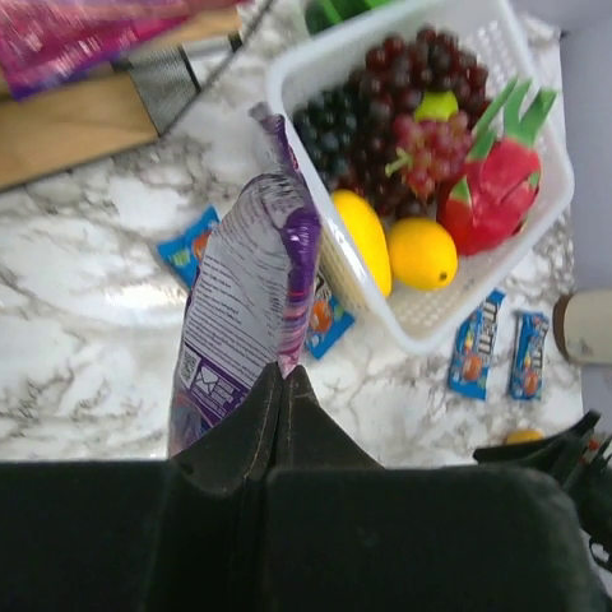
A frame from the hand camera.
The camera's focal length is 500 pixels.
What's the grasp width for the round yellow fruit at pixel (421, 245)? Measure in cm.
approximately 6.1 centimetres

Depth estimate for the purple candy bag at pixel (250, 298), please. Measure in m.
approximately 0.144 metres

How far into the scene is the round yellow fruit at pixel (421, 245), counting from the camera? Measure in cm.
approximately 46.2 centimetres

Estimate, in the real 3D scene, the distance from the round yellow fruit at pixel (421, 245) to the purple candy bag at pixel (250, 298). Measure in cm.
approximately 34.5 centimetres

